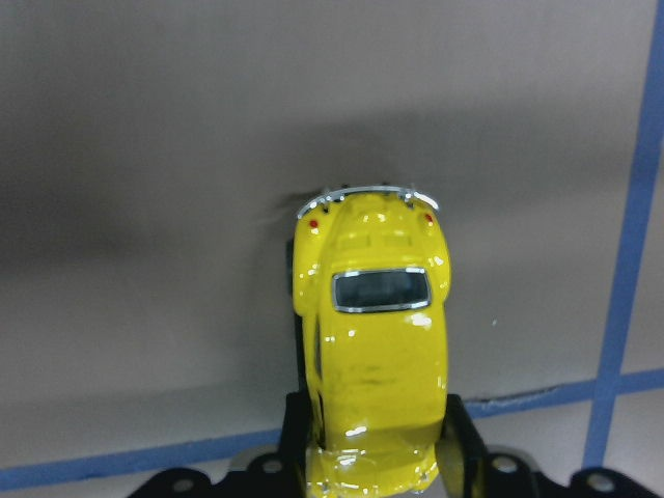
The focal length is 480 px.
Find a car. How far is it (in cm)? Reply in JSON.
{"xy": [371, 274], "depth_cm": 12.9}
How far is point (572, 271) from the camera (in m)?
0.172
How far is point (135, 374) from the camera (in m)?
0.164
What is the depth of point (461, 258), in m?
0.164
